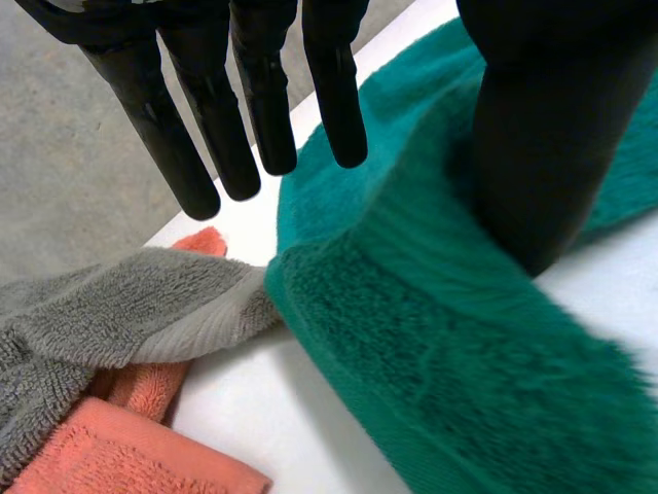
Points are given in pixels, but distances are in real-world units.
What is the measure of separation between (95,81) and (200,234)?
326mm

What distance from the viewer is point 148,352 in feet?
0.651

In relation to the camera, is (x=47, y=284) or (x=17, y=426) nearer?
(x=17, y=426)

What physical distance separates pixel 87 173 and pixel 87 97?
0.097m

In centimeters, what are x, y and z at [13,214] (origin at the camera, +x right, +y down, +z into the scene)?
(-40.5, -4.6, 51.2)

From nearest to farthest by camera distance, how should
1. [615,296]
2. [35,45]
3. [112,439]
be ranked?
[615,296] < [112,439] < [35,45]

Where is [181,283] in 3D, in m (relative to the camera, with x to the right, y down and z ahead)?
(-0.085, 0.019, 0.232)

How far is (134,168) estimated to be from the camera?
559 mm

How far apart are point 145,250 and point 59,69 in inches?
15.34

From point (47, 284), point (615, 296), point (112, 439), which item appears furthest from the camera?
point (47, 284)

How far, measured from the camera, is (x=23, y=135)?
494 millimetres

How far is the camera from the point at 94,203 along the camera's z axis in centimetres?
54.8

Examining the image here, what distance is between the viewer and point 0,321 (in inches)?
7.81

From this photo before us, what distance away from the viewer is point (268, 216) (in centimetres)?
34.4

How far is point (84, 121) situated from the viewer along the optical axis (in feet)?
1.699

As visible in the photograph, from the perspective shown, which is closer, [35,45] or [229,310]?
[229,310]

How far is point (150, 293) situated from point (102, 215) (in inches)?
16.12

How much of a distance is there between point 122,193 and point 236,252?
32.6 centimetres

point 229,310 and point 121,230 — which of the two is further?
point 121,230

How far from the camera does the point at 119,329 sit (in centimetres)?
19.9

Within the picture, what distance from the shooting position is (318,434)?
0.502ft

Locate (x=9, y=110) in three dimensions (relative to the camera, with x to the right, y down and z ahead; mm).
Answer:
(-386, -168, 482)

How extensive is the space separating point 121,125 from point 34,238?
0.189 metres
